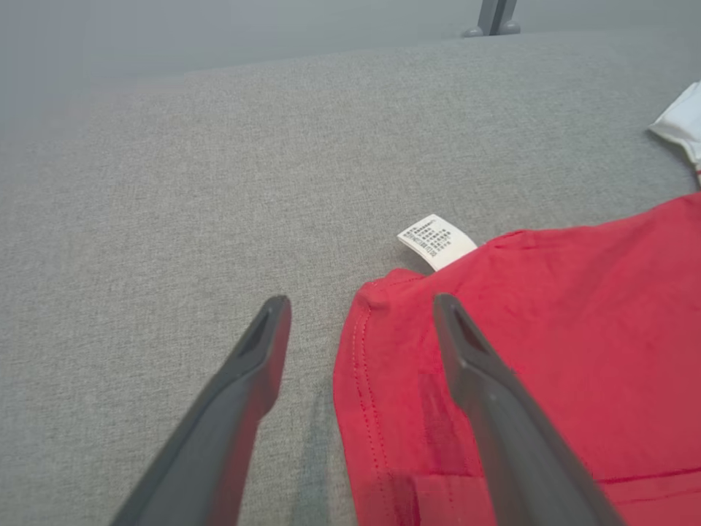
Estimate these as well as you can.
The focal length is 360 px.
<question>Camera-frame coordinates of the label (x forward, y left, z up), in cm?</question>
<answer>[18.3, -3.2, 0.9]</answer>
